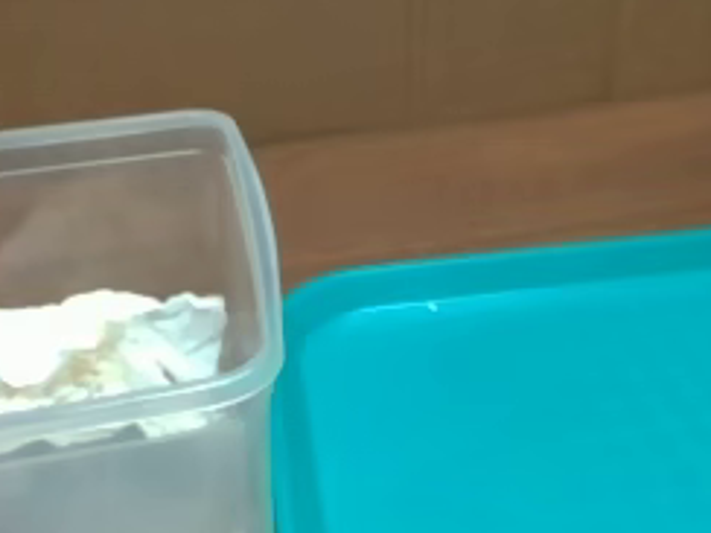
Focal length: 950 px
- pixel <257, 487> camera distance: 25.9 centimetres
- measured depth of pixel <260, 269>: 27.7 centimetres
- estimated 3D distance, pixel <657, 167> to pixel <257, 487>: 39.2 centimetres
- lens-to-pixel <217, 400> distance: 23.3 centimetres
